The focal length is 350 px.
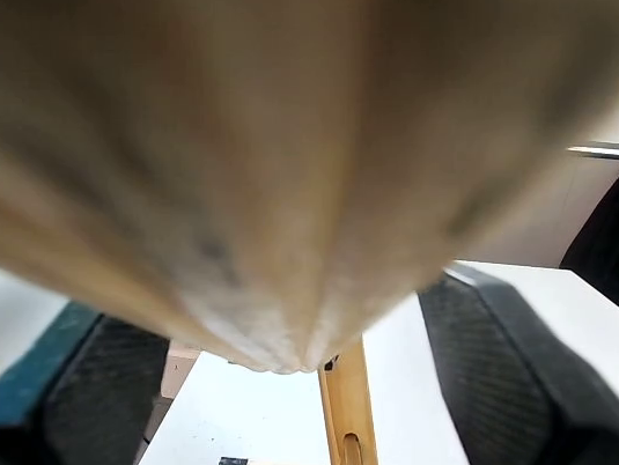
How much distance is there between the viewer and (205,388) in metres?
0.454

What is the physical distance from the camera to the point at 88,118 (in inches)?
2.58

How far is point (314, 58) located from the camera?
6.3 centimetres

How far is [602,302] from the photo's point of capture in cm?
69.3

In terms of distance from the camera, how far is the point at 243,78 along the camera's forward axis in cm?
6.3

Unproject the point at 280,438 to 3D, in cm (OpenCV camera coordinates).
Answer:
(-3.3, 23.4, 39.0)

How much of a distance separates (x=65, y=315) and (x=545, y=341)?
7.8cm

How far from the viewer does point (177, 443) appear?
1.249 ft

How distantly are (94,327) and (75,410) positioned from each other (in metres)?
0.013

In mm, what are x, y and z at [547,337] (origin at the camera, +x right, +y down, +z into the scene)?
(38, 17, 56)

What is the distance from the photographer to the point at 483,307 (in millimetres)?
61

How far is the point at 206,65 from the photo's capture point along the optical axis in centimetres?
6.2

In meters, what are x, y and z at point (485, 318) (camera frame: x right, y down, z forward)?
(0.031, 0.015, 0.061)

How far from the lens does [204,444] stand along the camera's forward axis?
38.0 centimetres

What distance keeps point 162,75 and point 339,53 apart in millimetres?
31
